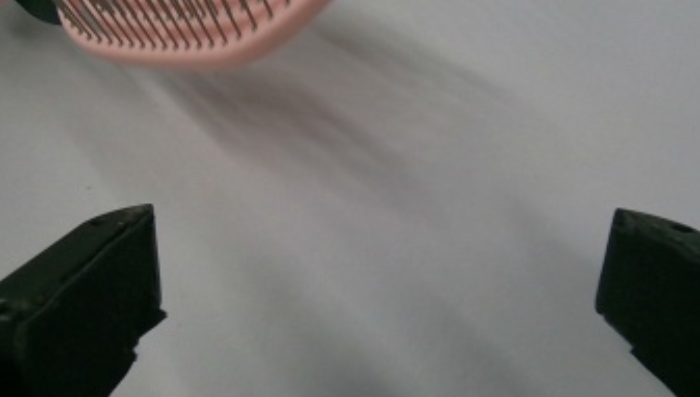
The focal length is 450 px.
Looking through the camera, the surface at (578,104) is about 0.174 m away.
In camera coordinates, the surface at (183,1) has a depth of 0.127 m.
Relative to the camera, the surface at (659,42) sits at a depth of 0.187 m.
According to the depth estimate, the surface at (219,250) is 0.155 m from the camera.
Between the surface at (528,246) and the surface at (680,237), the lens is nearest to the surface at (680,237).
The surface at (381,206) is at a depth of 0.158 m.
